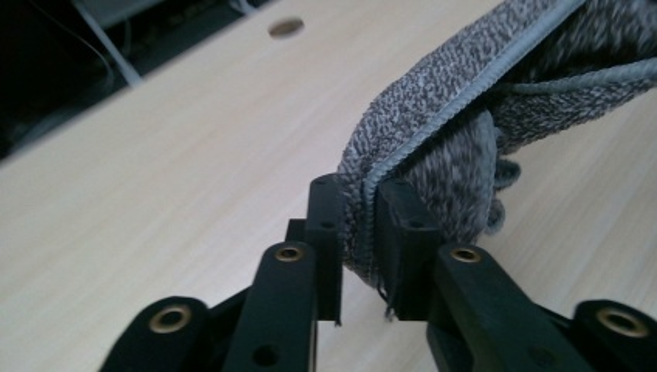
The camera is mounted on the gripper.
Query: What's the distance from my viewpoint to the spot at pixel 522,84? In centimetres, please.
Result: 9.6 centimetres
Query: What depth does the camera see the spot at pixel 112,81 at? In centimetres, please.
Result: 178.2 centimetres
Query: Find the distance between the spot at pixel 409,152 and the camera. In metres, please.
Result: 0.092 metres
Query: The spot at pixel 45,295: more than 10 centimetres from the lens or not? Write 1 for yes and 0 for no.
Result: 1
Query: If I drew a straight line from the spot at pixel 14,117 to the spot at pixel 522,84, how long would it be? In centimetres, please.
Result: 224.4 centimetres
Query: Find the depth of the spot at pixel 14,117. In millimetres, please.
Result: 1641 millimetres
